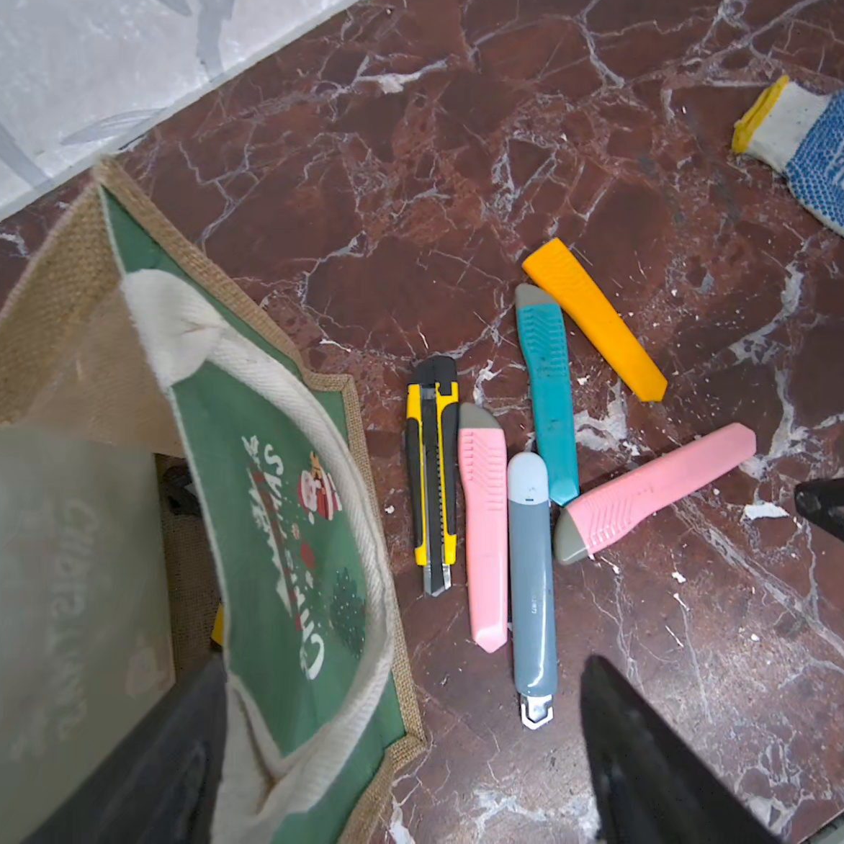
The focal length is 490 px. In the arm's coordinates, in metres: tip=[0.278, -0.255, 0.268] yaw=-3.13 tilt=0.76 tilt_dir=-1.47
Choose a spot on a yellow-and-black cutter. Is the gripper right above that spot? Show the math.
Yellow-and-black cutter: pixel (433, 392)
Going straight down, the gripper lands at: (440, 596)
Gap right in the image ≈ -0.001 m
Gap up in the image ≈ 0.135 m
Image right, in the arm's axes = (cos(yaw), sin(yaw)) = (cos(-3.13), sin(-3.13)) = (-1.000, -0.012)
Image up, in the arm's axes = (-sin(yaw), cos(yaw)) = (0.012, -1.000)
Move = gap right × image right + gap up × image up = -0.001 × (-1.000, -0.012) + 0.135 × (0.012, -1.000) = (0.003, -0.135) m
Target = tip + move = (0.278, -0.255) + (0.003, -0.135) = (0.281, -0.390) m
Length of the move = √(0.003² + (-0.135)²) = 0.135 m
Lined up (within 0.02 m)? 0.135 ≥ 0.02, so no
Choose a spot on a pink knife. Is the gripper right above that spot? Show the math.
Pink knife: pixel (480, 434)
Going straight down, the gripper lands at: (440, 596)
Gap right in the image ≈ 0.032 m
Gap up in the image ≈ 0.105 m
Image right, in the arm's axes = (cos(yaw), sin(yaw)) = (cos(-3.13), sin(-3.13)) = (-1.000, -0.012)
Image up, in the arm's axes = (-sin(yaw), cos(yaw)) = (0.012, -1.000)
Move = gap right × image right + gap up × image up = 0.032 × (-1.000, -0.012) + 0.105 × (0.012, -1.000) = (-0.031, -0.105) m
Target = tip + move = (0.278, -0.255) + (-0.031, -0.105) = (0.247, -0.360) m
Length of the move = √((-0.031)² + (-0.105)²) = 0.109 m
Lined up (within 0.02 m)? 0.109 ≥ 0.02, so no
